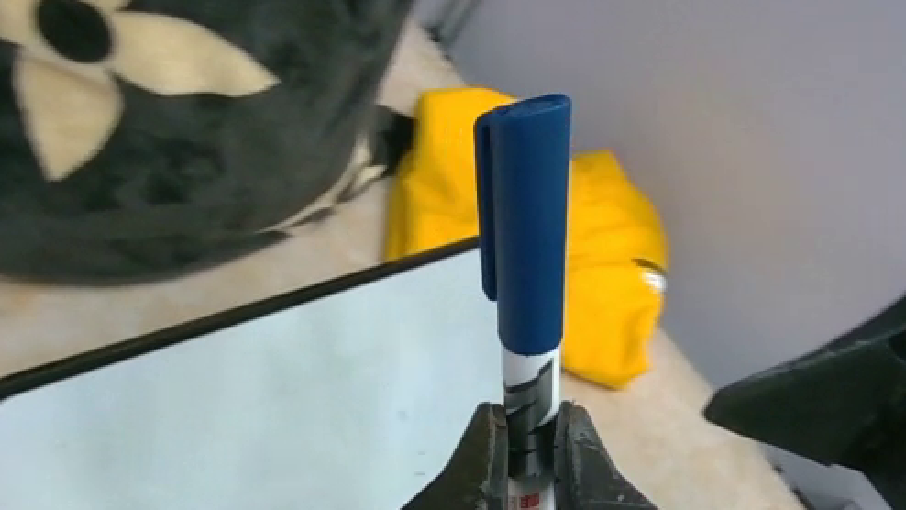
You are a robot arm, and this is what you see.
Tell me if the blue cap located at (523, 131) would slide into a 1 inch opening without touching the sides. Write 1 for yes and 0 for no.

1

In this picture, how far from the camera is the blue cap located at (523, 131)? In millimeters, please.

Around 112 millimeters.

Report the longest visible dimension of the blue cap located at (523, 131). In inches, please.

It's about 1.6 inches long.

